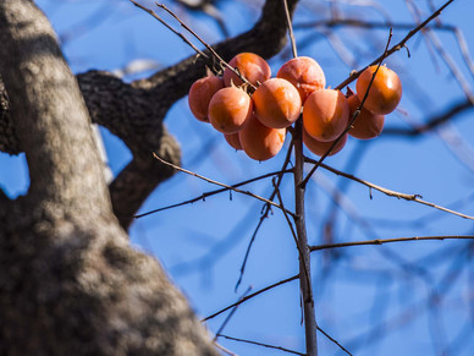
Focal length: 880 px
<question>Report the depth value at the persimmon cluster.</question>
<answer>1013 millimetres</answer>
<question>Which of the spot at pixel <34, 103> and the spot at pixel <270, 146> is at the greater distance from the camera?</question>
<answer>The spot at pixel <270, 146></answer>
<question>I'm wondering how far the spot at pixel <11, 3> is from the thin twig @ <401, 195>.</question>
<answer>488 millimetres</answer>
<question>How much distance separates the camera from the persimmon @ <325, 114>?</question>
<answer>1014 millimetres</answer>
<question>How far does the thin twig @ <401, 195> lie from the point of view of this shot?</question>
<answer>1008 millimetres</answer>
